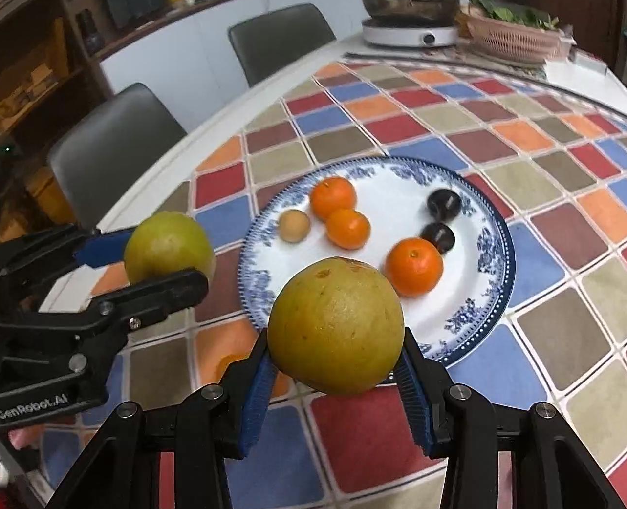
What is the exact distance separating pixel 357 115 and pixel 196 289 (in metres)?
0.352

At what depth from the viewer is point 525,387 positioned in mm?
145

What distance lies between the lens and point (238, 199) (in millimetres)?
321

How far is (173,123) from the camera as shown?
0.740m

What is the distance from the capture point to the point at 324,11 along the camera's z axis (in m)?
1.245

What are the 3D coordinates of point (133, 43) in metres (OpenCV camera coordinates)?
(-0.587, -0.659, 0.649)

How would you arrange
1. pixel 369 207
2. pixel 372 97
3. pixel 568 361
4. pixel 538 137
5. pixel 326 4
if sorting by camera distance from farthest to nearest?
pixel 326 4 > pixel 372 97 > pixel 538 137 > pixel 369 207 > pixel 568 361

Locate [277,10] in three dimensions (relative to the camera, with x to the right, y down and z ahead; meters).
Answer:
(-0.129, -0.760, 0.713)

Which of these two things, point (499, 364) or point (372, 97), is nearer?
point (499, 364)

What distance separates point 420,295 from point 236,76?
3.910ft

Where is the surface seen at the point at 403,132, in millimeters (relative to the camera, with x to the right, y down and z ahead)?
(109, -150, 337)

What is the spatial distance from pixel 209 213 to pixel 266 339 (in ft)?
0.806

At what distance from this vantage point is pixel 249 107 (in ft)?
1.614

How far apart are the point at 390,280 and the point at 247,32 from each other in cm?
84.7

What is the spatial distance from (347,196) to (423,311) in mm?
112

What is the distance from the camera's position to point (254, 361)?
0.095 m

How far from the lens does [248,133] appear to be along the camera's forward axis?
0.421 metres

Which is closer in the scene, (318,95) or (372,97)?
(372,97)

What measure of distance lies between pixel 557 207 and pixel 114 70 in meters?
1.086

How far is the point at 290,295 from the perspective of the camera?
0.313 feet

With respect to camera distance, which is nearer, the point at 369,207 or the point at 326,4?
the point at 369,207

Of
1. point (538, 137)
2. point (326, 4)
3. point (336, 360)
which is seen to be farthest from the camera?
point (326, 4)

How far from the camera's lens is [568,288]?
0.568ft
